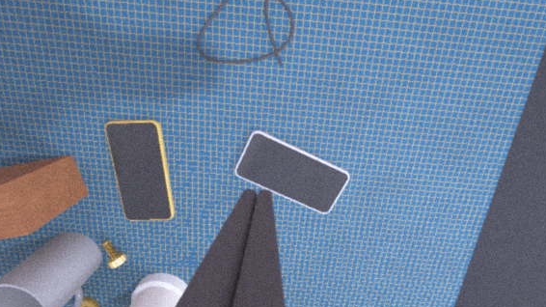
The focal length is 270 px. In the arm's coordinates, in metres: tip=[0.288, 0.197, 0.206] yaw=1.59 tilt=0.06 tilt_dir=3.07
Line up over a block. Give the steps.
Block: at (24, 197)
Where the gripper would land: (273, 107)
Offset right in the picture ≈ -0.275 m
Offset up in the picture ≈ -0.091 m
Picture right, in the arm's axes = (cos(yaw), sin(yaw)) = (cos(1.59), sin(1.59)) = (-0.019, 1.000)
Picture up, in the arm's axes = (-sin(yaw), cos(yaw)) = (-1.000, -0.019)
Move = offset right × picture right + offset up × picture up = -0.275 × (-0.019, 1.000) + (-0.091) × (-1.000, -0.019) = (0.096, -0.273) m
Target = tip + move = (0.288, 0.197) + (0.096, -0.273) = (0.384, -0.076) m
Distance to move = √(0.096² + (-0.273)²) = 0.289 m
Lined up already (within 0.02 m)? 0.289 ≥ 0.02, so no
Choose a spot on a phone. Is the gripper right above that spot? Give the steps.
Phone: at (291, 172)
Where the gripper would land: (273, 107)
Offset right in the picture ≈ 0.025 m
Offset up in the picture ≈ -0.088 m
Picture right, in the arm's axes = (cos(yaw), sin(yaw)) = (cos(1.59), sin(1.59)) = (-0.019, 1.000)
Picture up, in the arm's axes = (-sin(yaw), cos(yaw)) = (-1.000, -0.019)
Move = offset right × picture right + offset up × picture up = 0.025 × (-0.019, 1.000) + (-0.088) × (-1.000, -0.019) = (0.088, 0.027) m
Target = tip + move = (0.288, 0.197) + (0.088, 0.027) = (0.376, 0.224) m
Distance to move = √(0.088² + 0.027²) = 0.092 m
Lined up (within 0.02 m)? 0.092 ≥ 0.02, so no
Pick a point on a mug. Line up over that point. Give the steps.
Mug: at (43, 282)
Where the gripper would land: (273, 107)
Offset right in the picture ≈ -0.279 m
Offset up in the picture ≈ -0.205 m
Picture right, in the arm's axes = (cos(yaw), sin(yaw)) = (cos(1.59), sin(1.59)) = (-0.019, 1.000)
Picture up, in the arm's axes = (-sin(yaw), cos(yaw)) = (-1.000, -0.019)
Move = offset right × picture right + offset up × picture up = -0.279 × (-0.019, 1.000) + (-0.205) × (-1.000, -0.019) = (0.210, -0.275) m
Target = tip + move = (0.288, 0.197) + (0.210, -0.275) = (0.498, -0.078) m
Distance to move = √(0.210² + (-0.275)²) = 0.346 m
Lined up already (within 0.02 m)? 0.346 ≥ 0.02, so no
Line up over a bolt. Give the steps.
Bolt: at (115, 255)
Where the gripper would land: (273, 107)
Offset right in the picture ≈ -0.236 m
Offset up in the picture ≈ -0.223 m
Picture right, in the arm's axes = (cos(yaw), sin(yaw)) = (cos(1.59), sin(1.59)) = (-0.019, 1.000)
Picture up, in the arm's axes = (-sin(yaw), cos(yaw)) = (-1.000, -0.019)
Move = offset right × picture right + offset up × picture up = -0.236 × (-0.019, 1.000) + (-0.223) × (-1.000, -0.019) = (0.227, -0.232) m
Target = tip + move = (0.288, 0.197) + (0.227, -0.232) = (0.515, -0.035) m
Distance to move = √(0.227² + (-0.232)²) = 0.325 m
Lined up already (within 0.02 m)? 0.325 ≥ 0.02, so no
